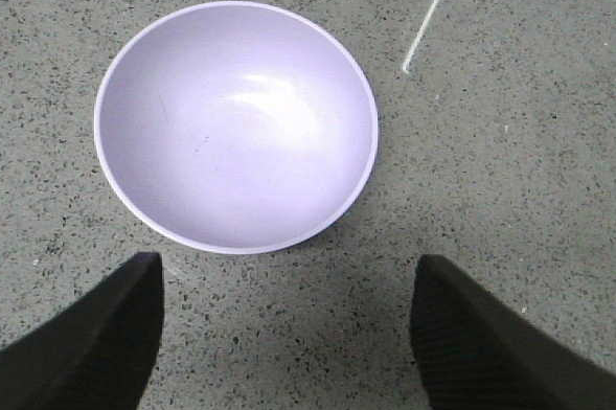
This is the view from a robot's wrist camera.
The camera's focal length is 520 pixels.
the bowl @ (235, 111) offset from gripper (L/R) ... left by 3.0 centimeters
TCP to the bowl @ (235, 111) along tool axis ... 18.7 centimeters
